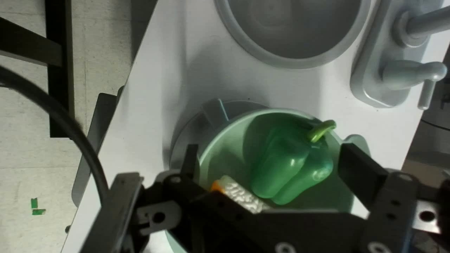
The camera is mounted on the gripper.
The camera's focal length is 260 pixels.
**Question:** What's the green pepper located at (x=293, y=167)'s width? Use a full sentence.
**Answer:** The breadth of the green pepper located at (x=293, y=167) is about 4.8 cm.

**Question:** Checking: how far is the green pepper located at (x=293, y=167) from my camera right now? Use a full sentence.
**Answer:** The green pepper located at (x=293, y=167) has a depth from the camera of 16.2 cm.

